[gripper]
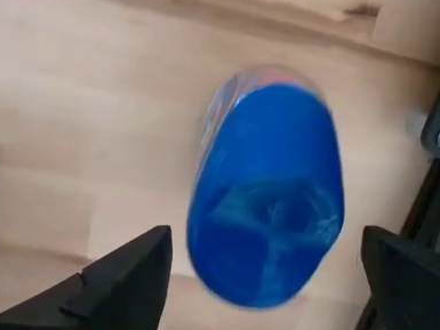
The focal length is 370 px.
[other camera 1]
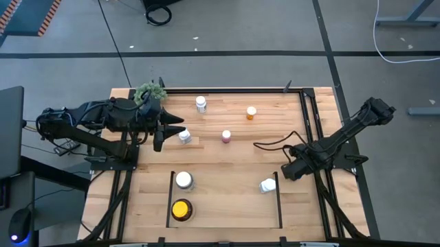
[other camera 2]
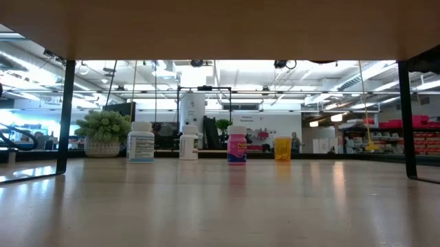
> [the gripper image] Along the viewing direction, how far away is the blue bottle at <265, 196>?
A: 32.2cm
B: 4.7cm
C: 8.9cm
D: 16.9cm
C
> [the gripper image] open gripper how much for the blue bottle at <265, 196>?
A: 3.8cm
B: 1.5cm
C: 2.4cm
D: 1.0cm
A
